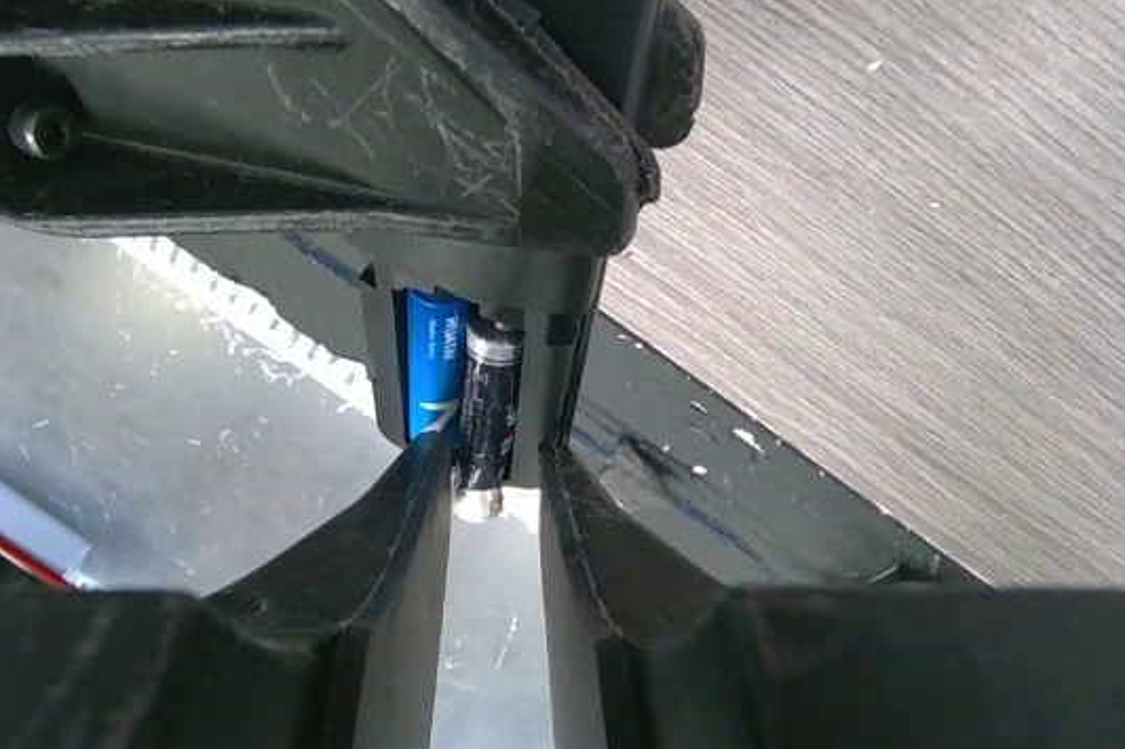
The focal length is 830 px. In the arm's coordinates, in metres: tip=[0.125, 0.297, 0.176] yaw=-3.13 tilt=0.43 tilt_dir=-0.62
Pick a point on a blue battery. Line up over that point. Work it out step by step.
Blue battery: at (435, 317)
Spot straight below the gripper: (492, 447)
Gap right in the picture ~ -0.005 m
Gap up in the picture ~ 0.032 m
Picture right, in the arm's axes = (cos(yaw), sin(yaw)) = (cos(-3.13), sin(-3.13)) = (-1.000, -0.012)
Picture up, in the arm's axes = (-sin(yaw), cos(yaw)) = (0.012, -1.000)
Move = gap right * picture right + gap up * picture up = -0.005 * (-1.000, -0.012) + 0.032 * (0.012, -1.000) = (0.005, -0.032) m
Goal = tip + move = (0.125, 0.297) + (0.005, -0.032) = (0.130, 0.265) m
Distance to move = sqrt(0.005**2 + (-0.032)**2) = 0.032 m
Lined up before moving (within 0.02 m)? 0.032 >= 0.02, so no
